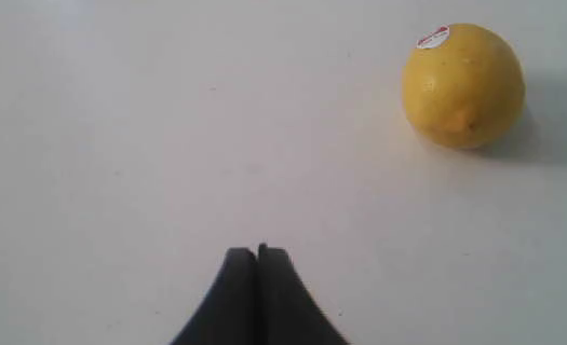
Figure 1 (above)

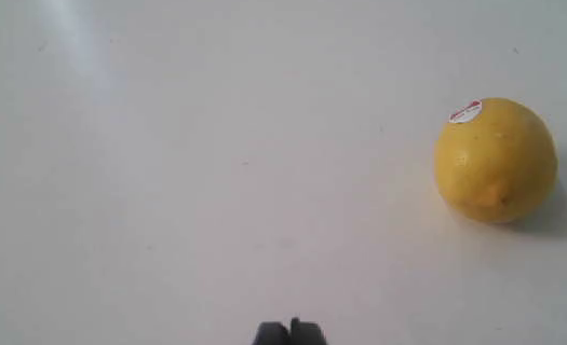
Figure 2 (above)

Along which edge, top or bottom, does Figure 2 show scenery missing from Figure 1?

top

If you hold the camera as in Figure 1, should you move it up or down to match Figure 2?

up

